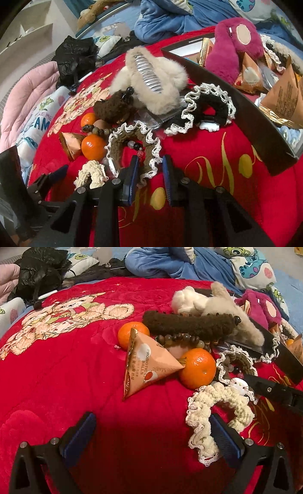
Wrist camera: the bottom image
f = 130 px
- How far apart are the blanket located at (54,367) and the spot at pixel (149,386) in real space, point to point? (Unit: inches)
- About 4.5 inches, straight-line.
- How far back from the lens is the blanket located at (54,367)? (Unit: inches)
- It's 4.9 inches away.
- Roughly how far is the spot at pixel (141,353) from the spot at pixel (108,281) in the actual scene? (Unit: inches)
- Somewhere around 21.0 inches.
- Is the spot at pixel (257,394) at a shallower depth than the spot at pixel (247,420)?
- no
- the depth at the spot at pixel (108,281)? (Unit: inches)
- Roughly 17.4 inches.
